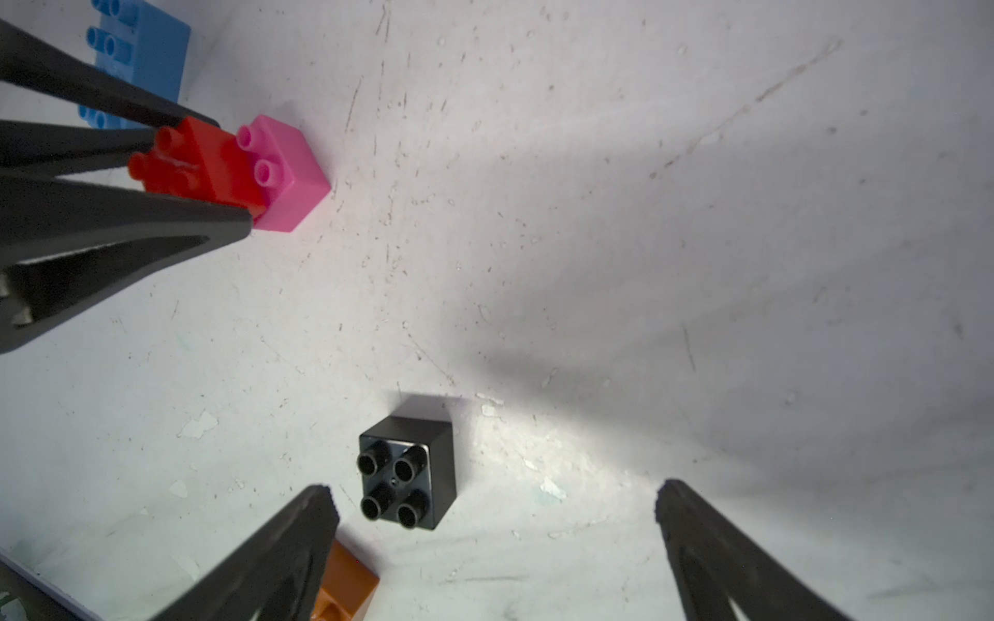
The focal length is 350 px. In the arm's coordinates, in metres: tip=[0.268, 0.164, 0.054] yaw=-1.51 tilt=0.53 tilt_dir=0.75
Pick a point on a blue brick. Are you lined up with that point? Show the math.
Blue brick: at (146, 48)
Where the gripper would land: (529, 438)
Gap right in the picture ≈ -0.181 m
Gap up in the picture ≈ 0.157 m
Picture right, in the arm's axes = (cos(yaw), sin(yaw)) = (cos(-1.51), sin(-1.51)) = (0.061, -0.998)
Picture up, in the arm's axes = (-sin(yaw), cos(yaw)) = (0.998, 0.061)
Move = gap right * picture right + gap up * picture up = -0.181 * (0.061, -0.998) + 0.157 * (0.998, 0.061) = (0.146, 0.190) m
Target = tip + move = (0.268, 0.164) + (0.146, 0.190) = (0.414, 0.354) m
Length of the move = sqrt(0.146^2 + 0.190^2) = 0.240 m
Lined up (within 0.02 m)? 0.240 >= 0.02, so no
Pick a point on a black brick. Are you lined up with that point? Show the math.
Black brick: at (411, 467)
Where the gripper would land: (529, 438)
Gap right in the picture ≈ -0.036 m
Gap up in the picture ≈ -0.005 m
Picture right, in the arm's axes = (cos(yaw), sin(yaw)) = (cos(-1.51), sin(-1.51)) = (0.061, -0.998)
Picture up, in the arm's axes = (-sin(yaw), cos(yaw)) = (0.998, 0.061)
Move = gap right * picture right + gap up * picture up = -0.036 * (0.061, -0.998) + (-0.005) * (0.998, 0.061) = (-0.007, 0.036) m
Target = tip + move = (0.268, 0.164) + (-0.007, 0.036) = (0.261, 0.200) m
Length of the move = sqrt((-0.007)^2 + 0.036^2) = 0.037 m
Lined up (within 0.02 m)? 0.037 >= 0.02, so no
